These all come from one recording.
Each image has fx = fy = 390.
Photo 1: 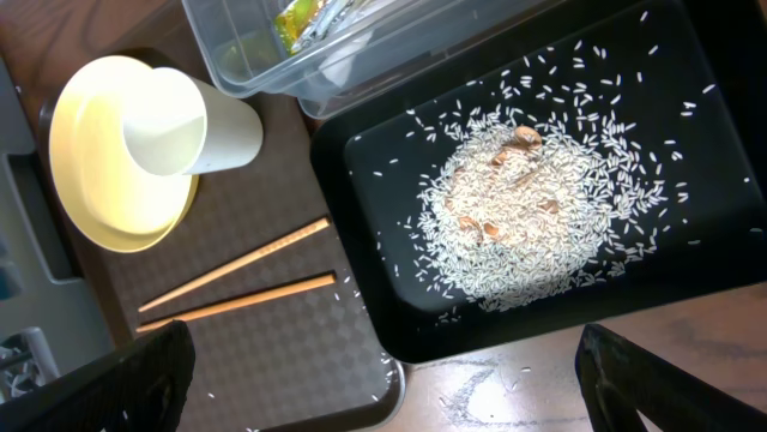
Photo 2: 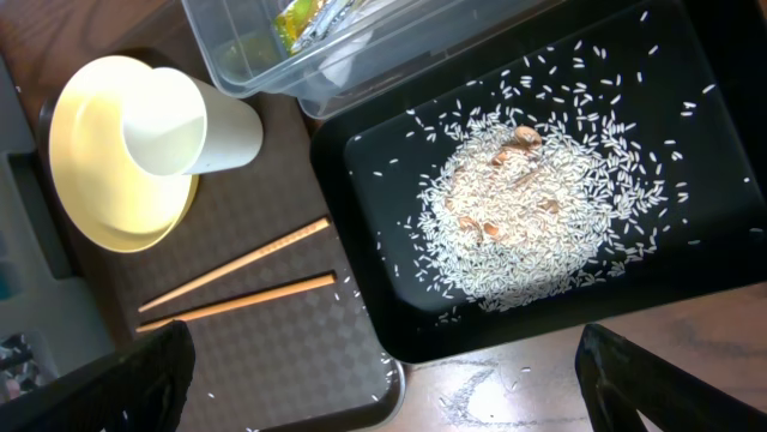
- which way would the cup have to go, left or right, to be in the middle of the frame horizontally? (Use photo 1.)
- right
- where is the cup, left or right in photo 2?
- left
